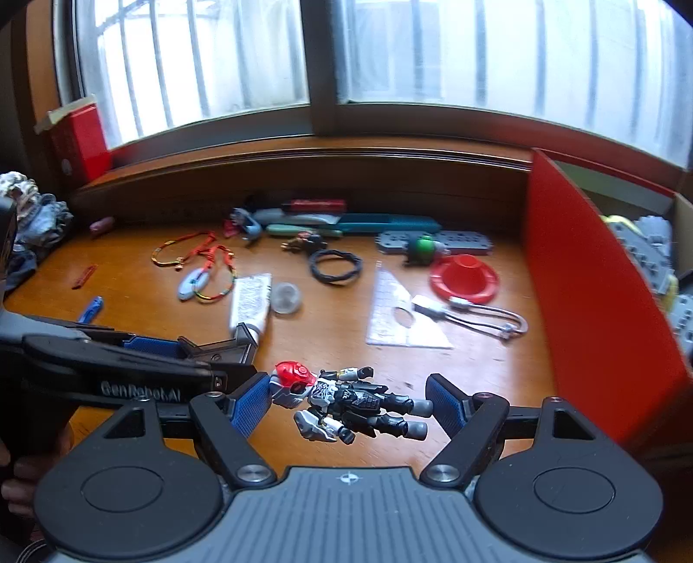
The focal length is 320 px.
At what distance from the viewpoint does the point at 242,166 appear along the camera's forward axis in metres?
0.408

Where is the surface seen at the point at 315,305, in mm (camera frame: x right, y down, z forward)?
(-32, 3, 296)

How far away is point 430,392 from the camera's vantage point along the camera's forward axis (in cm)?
12.8

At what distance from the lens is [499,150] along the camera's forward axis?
1.198 feet

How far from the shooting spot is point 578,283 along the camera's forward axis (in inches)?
7.60

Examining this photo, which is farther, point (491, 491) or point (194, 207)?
point (194, 207)

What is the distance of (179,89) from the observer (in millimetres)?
559

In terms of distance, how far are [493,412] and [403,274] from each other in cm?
25.2

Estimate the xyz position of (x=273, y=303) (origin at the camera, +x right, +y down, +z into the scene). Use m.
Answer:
(-0.070, 0.001, 0.291)

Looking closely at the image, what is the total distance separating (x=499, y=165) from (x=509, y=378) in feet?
0.839

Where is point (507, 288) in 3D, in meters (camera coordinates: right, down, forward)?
(0.157, -0.014, 0.298)

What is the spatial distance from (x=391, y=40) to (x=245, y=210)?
1.350 ft

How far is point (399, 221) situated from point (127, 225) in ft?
1.711

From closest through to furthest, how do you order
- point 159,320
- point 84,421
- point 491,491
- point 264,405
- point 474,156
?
point 491,491 → point 264,405 → point 84,421 → point 159,320 → point 474,156

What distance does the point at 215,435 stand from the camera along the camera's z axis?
0.222ft

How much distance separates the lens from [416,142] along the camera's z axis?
38.7 cm

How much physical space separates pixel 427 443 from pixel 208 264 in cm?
29.9

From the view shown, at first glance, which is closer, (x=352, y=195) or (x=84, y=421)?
(x=84, y=421)

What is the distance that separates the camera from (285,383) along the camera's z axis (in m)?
0.124

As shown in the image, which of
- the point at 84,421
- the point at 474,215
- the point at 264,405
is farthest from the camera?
the point at 474,215

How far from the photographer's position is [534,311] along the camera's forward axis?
271mm

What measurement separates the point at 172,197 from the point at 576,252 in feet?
1.826

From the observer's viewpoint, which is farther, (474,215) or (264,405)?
(474,215)
